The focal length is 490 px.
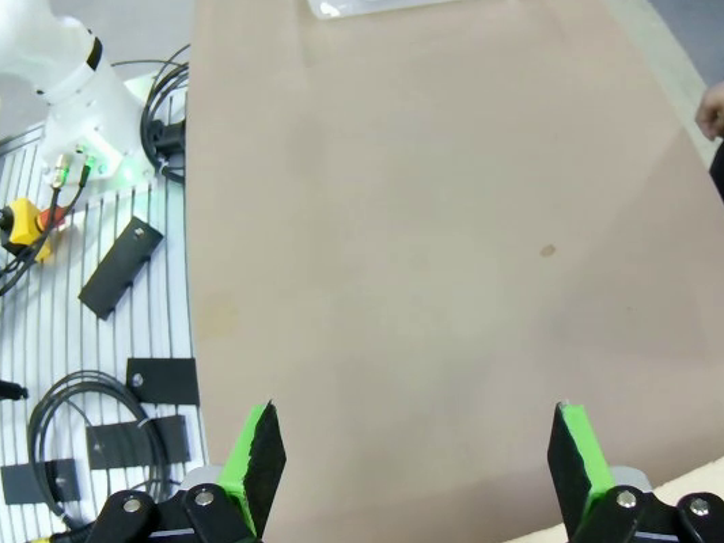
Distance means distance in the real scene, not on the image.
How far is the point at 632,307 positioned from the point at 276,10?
0.589m

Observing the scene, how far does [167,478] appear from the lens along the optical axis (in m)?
0.539

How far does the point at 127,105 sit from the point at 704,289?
812mm

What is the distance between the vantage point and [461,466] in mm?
395

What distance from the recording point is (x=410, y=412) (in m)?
0.416

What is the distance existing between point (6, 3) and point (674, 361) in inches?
31.07

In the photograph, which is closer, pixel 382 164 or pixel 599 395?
pixel 599 395

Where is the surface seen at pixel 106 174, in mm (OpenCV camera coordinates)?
(-405, -153, 698)

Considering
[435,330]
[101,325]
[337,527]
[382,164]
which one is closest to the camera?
[337,527]

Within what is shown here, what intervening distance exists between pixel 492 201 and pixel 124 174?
0.557 meters

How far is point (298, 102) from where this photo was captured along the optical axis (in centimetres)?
55.1

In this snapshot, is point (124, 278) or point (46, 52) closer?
point (46, 52)

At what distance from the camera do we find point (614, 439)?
1.266 ft

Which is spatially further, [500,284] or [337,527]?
[500,284]

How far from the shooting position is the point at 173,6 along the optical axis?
193.8cm

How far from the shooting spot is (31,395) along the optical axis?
0.607m

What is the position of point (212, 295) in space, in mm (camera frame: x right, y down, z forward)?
(-149, 23, 474)

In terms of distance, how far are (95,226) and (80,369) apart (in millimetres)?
225

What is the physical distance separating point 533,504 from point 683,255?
298 millimetres

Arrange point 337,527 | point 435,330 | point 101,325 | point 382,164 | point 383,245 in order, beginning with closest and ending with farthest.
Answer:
point 337,527
point 435,330
point 383,245
point 382,164
point 101,325

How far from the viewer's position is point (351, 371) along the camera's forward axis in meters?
0.434

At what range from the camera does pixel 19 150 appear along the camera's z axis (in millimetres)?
779

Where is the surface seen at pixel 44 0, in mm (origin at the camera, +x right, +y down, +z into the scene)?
(-378, -317, 429)
